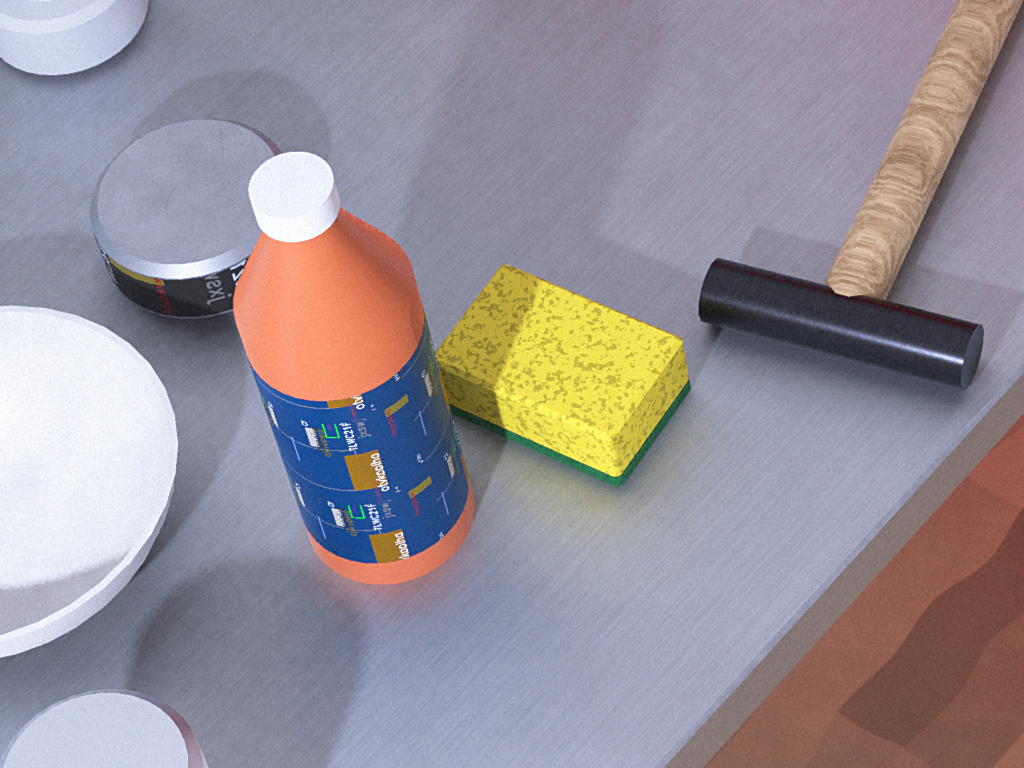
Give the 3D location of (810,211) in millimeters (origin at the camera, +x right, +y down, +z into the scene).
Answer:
(122, -71, 1471)

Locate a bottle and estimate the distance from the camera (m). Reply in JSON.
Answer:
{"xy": [350, 380], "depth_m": 1.287}

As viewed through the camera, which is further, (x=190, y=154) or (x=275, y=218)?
(x=190, y=154)

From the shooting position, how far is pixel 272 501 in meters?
1.423

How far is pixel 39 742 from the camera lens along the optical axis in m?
1.240

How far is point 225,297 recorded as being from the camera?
4.824 feet

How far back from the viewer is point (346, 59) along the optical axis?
155.7 centimetres

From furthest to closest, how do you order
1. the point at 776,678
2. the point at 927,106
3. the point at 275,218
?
the point at 927,106 > the point at 776,678 > the point at 275,218

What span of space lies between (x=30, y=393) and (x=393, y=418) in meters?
0.201

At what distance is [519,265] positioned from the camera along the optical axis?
147.6cm

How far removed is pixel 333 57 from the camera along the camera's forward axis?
1559 mm

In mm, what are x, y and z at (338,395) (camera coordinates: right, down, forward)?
(-62, 4, 1292)

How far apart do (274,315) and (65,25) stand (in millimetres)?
322

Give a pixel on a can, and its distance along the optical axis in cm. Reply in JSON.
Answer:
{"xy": [181, 215], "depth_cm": 147.2}

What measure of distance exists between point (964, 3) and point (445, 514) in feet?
1.052

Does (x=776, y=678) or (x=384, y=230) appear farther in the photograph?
(x=384, y=230)

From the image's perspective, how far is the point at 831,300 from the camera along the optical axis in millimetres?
1409

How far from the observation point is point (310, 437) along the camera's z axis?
1317 millimetres

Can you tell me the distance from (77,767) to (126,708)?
0.027m
